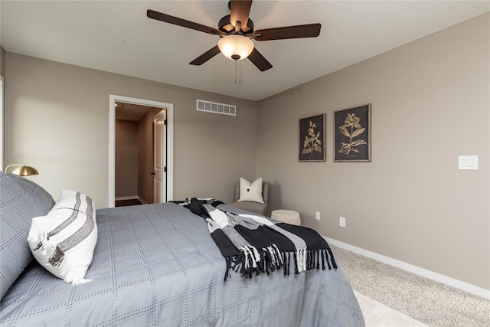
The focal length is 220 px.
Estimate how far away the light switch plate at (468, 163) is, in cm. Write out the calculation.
Opposite edges: (458, 162), (478, 162)
True size ≈ 18.6 cm
Size in the image = 478 - 458 = 20 px
Distance = focal length * true size / size in the image = 220 * 18.6 / 20 = 204.6 cm
